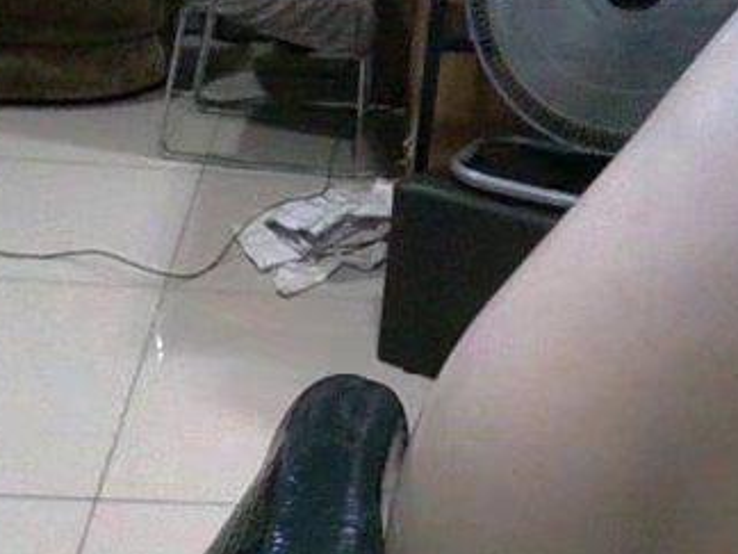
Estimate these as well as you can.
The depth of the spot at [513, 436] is 2 inches.
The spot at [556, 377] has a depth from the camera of 2 inches.
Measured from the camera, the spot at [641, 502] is 2 inches away.
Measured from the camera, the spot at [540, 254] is 3 inches away.
